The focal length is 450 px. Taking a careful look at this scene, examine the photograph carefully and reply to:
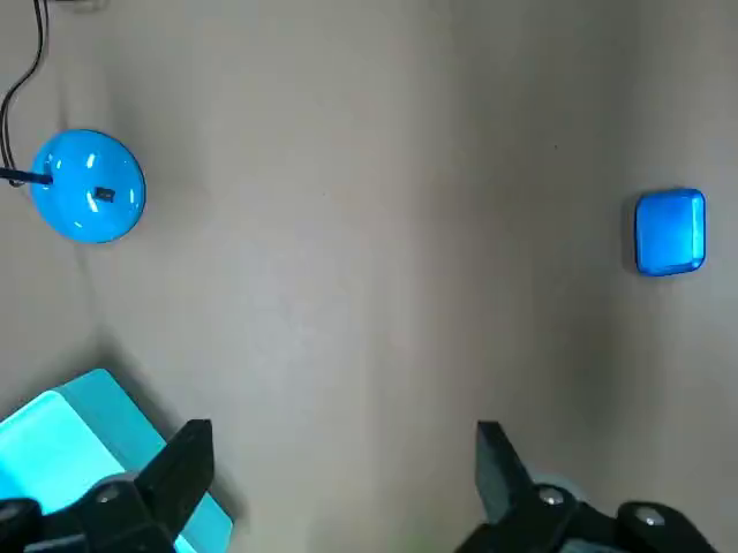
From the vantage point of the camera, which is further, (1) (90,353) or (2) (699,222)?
(1) (90,353)

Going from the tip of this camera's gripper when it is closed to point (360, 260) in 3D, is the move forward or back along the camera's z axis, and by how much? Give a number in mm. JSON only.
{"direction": "forward", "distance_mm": 434}

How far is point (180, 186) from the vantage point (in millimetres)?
571

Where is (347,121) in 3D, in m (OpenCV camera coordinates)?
(-0.029, -0.202, 0.559)

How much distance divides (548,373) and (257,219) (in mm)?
446

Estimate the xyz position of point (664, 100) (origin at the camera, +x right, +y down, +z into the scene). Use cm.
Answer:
(36.9, -22.9, 55.7)

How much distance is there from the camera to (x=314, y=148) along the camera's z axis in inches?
22.21

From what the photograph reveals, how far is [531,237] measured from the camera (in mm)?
586

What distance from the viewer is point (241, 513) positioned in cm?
65.5

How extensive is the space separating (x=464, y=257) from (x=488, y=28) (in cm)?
28.2

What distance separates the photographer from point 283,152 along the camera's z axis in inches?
22.24

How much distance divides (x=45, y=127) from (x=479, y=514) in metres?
0.789

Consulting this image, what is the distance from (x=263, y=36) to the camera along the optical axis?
541mm

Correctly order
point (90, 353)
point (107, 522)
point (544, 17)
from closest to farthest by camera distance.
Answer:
point (107, 522), point (544, 17), point (90, 353)

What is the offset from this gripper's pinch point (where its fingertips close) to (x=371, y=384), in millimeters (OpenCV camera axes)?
(9, 90, 464)

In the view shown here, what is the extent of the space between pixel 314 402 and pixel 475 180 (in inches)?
14.59

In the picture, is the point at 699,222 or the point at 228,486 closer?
the point at 699,222

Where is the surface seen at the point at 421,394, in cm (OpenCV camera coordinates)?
(7.0, 15.6, 62.3)

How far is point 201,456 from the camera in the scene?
13.3 centimetres

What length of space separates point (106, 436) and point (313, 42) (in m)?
0.544

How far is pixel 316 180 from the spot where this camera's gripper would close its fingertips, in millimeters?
457

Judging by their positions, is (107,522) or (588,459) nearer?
(107,522)

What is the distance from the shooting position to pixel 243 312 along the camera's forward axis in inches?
23.66

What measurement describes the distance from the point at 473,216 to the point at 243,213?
0.974ft

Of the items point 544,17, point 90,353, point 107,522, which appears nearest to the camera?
point 107,522

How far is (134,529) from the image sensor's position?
0.079 meters

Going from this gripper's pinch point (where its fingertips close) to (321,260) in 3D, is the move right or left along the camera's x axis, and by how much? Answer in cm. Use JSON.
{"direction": "left", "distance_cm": 5.7}
